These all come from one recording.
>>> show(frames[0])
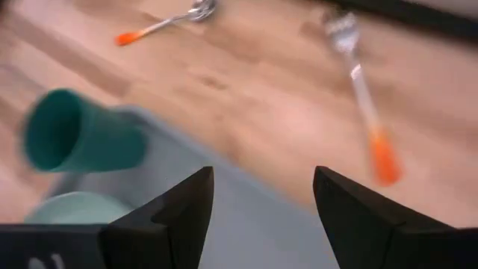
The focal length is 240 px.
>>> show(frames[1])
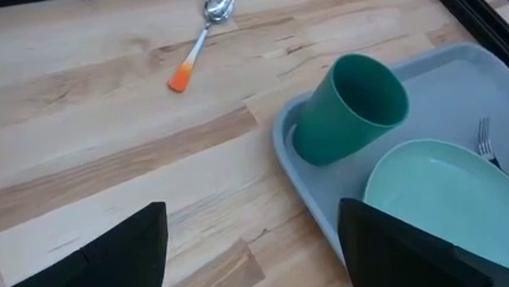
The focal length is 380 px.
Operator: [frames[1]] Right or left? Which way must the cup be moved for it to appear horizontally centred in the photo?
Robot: left
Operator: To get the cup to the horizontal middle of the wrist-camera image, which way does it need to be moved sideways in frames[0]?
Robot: right
